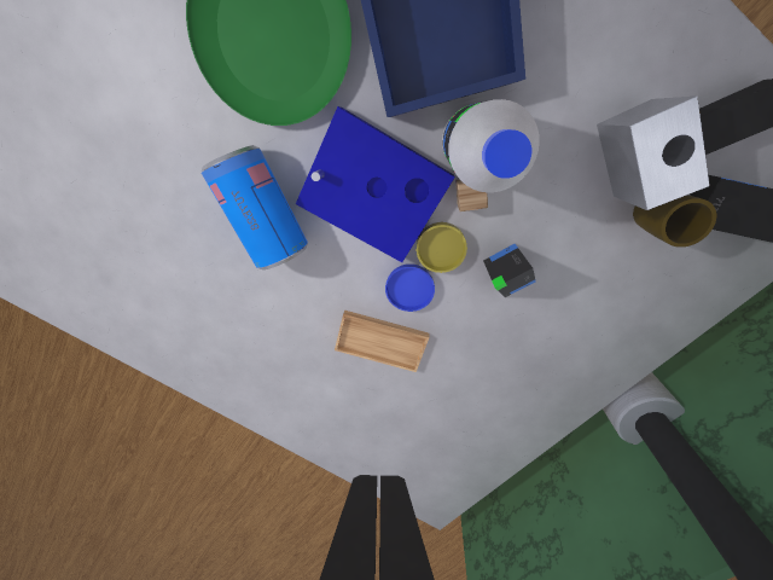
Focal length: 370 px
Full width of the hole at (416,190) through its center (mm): 27
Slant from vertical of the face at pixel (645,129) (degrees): 90
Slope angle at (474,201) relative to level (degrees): 0
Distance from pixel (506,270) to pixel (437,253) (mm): 88
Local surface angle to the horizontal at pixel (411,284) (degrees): 0
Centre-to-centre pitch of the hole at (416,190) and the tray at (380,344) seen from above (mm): 212
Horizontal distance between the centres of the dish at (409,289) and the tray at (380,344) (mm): 92
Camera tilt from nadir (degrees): 26
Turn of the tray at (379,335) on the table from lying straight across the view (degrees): 15
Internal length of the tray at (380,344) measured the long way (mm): 112
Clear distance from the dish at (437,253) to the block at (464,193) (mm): 21
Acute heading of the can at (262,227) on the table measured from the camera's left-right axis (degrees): 68
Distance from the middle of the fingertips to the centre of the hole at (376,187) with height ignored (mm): 40
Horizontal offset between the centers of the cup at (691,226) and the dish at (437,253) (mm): 237
